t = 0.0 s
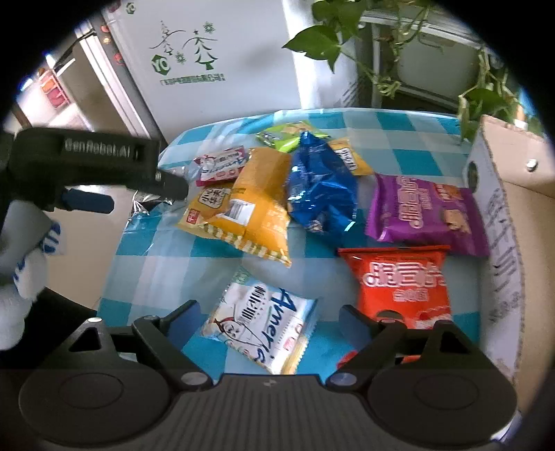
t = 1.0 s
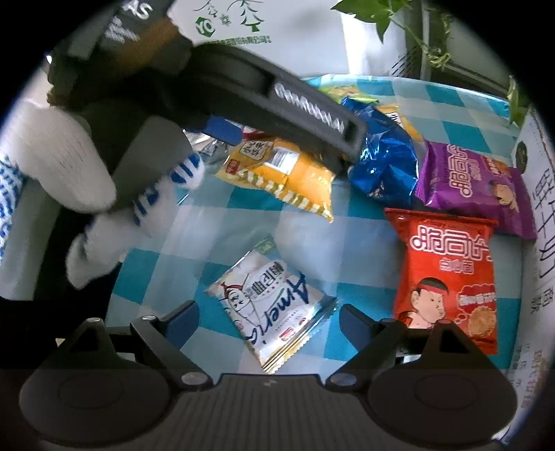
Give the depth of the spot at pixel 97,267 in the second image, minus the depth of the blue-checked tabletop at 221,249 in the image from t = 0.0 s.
-15.4 centimetres.
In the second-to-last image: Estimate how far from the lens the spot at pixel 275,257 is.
20.5 centimetres.
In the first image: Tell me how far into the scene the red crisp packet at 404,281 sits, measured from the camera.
16.4 centimetres.
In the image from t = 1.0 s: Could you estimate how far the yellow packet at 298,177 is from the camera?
18.5 centimetres.
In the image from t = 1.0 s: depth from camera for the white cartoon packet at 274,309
17.4 centimetres.
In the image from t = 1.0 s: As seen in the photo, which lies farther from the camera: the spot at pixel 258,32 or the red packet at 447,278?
The spot at pixel 258,32.
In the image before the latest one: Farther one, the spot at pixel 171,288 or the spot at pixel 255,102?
The spot at pixel 255,102.
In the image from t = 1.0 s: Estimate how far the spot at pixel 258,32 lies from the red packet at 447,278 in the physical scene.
48.0 centimetres.
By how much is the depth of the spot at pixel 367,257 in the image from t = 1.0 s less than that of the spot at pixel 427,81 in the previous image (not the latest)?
24.9 centimetres.
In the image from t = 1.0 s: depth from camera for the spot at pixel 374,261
17.9 centimetres.
